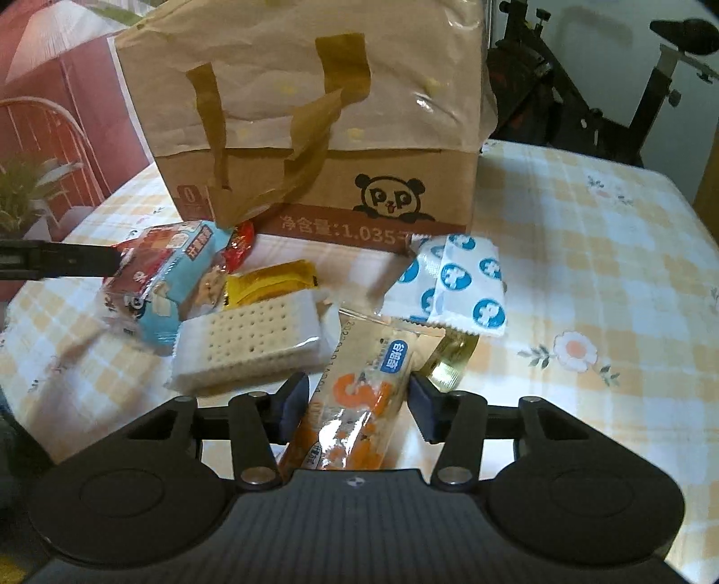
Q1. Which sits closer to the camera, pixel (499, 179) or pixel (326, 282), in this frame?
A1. pixel (326, 282)

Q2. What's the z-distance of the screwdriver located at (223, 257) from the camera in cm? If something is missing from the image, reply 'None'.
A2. None

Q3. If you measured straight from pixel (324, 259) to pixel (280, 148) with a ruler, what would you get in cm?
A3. 9.0 cm

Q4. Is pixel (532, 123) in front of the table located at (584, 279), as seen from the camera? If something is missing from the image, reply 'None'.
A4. no

